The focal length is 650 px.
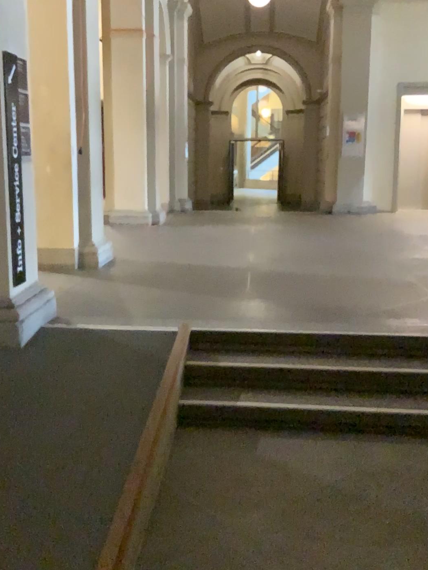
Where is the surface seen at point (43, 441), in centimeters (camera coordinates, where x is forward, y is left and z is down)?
(304, 79, 72)

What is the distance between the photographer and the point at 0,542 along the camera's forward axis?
7.77 ft

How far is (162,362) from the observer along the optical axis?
12.9 ft

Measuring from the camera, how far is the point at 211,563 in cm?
262

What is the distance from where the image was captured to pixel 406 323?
463cm

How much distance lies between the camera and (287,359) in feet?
14.3

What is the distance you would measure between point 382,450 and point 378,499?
1.74 ft

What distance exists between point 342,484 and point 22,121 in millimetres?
2974

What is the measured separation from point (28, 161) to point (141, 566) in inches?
111

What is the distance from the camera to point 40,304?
438 centimetres

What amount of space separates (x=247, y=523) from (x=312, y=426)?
3.56 ft

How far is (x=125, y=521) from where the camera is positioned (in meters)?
2.44

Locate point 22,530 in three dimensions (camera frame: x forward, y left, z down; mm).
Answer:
(2433, 705, 900)

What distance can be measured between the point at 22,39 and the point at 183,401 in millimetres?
2565

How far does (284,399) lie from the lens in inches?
160

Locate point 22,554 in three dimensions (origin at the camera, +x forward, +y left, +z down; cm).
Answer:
(231, 67, 94)

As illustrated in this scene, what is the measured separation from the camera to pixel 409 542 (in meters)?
2.78
